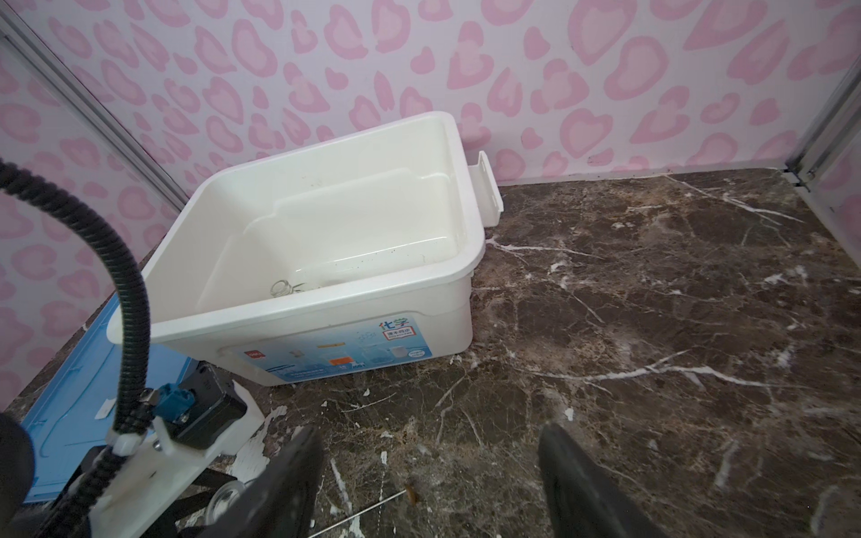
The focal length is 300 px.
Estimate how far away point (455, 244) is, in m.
0.45
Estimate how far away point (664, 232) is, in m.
0.39
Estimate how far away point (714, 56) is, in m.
0.37
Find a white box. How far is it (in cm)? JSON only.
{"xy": [447, 307], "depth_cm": 26.4}
